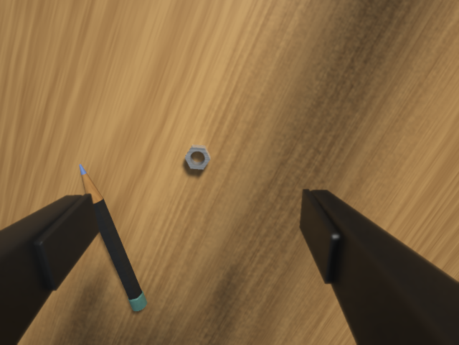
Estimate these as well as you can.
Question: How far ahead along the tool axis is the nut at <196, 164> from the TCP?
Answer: 7.1 cm forward.

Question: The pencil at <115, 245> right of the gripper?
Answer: no

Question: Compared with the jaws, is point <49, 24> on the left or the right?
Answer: Confirmed: left.

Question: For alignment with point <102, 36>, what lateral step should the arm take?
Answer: 5.5 cm to the left, roughly.

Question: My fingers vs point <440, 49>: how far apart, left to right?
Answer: Maybe 12.8 cm to the right.

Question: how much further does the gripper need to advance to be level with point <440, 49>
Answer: It's 8.1 cm.

